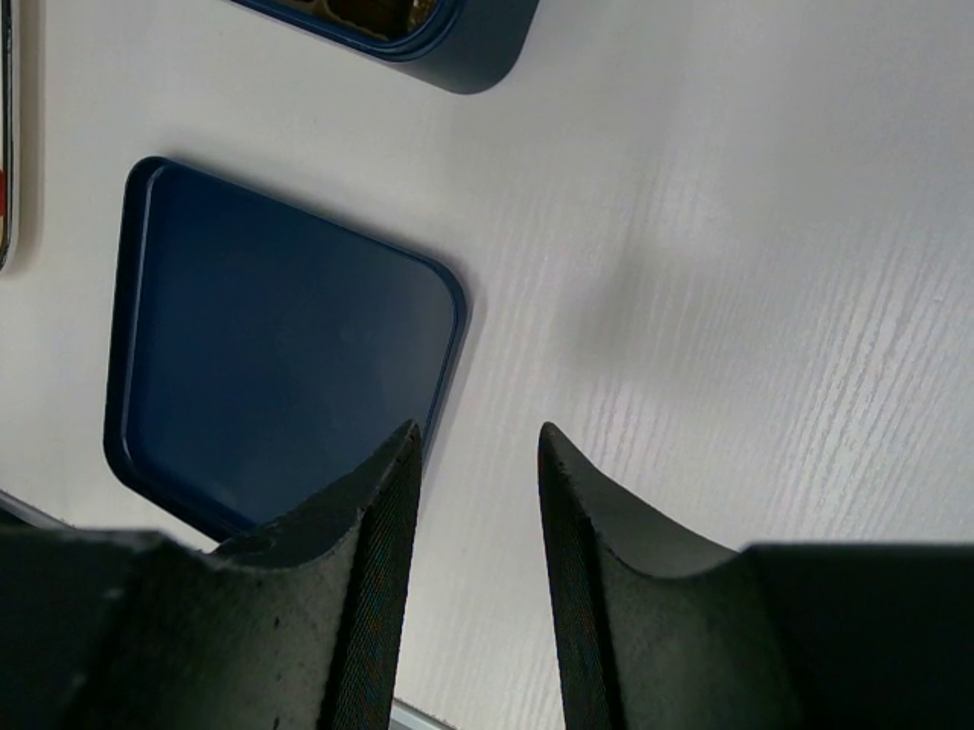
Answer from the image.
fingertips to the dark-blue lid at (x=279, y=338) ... 168 millimeters
